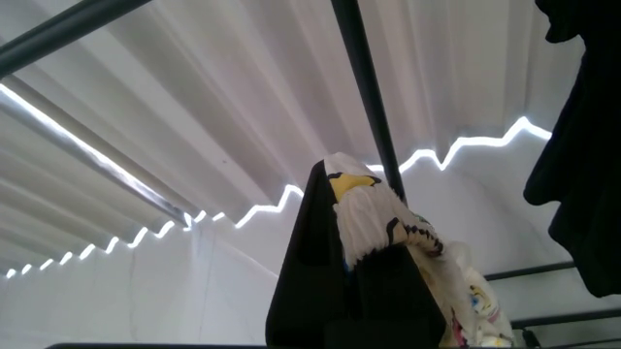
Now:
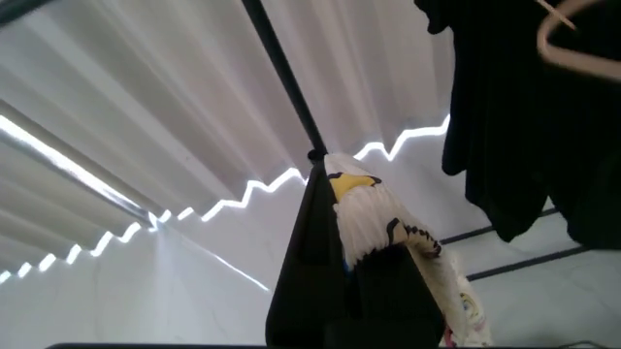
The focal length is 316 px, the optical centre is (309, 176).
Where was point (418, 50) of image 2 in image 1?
[489, 53]
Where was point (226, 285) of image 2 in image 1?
[260, 294]
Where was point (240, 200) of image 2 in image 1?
[276, 204]
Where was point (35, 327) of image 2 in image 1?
[75, 315]
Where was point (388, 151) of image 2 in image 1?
[441, 161]
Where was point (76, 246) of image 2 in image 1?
[114, 238]
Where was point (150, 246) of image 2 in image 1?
[185, 245]
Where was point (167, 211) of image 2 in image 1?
[202, 212]
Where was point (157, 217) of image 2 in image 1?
[192, 217]
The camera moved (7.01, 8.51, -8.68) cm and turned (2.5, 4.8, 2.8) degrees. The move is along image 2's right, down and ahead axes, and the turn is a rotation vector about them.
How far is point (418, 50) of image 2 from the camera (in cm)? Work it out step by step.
Match in image 1: (489, 53)
Lens distortion: small
Corrected for the turn = (489, 53) rotated by (-2.5, -4.8, -2.8) degrees = (448, 66)
Shift in x = 448 − 418 = 30 px
Pixels from centre = 448 − 309 = 139 px
Depth = (focal length × move right − pixels from centre × move ahead) ÷ shift = (316 × 7.01 − 139 × (-8.68)) ÷ 30 = (2215.16 − (-1206.52)) ÷ 30 = 3421.68 ÷ 30 = 114.1 cm
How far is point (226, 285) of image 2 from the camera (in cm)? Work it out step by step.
Match in image 1: (260, 294)
Lens distortion: small
Corrected for the turn = (260, 294) rotated by (-2.5, -4.8, -2.8) degrees = (238, 315)
Shift in y = 315 − 285 = 30 px
Pixels from centre = 315 − 176 = 139 px
Depth = (focal length × move down − pixels from centre × move ahead) ÷ shift = (316 × 8.51 − 139 × (-8.68)) ÷ 30 = (2689.16 − (-1206.52)) ÷ 30 = 3895.68 ÷ 30 = 129.9 cm
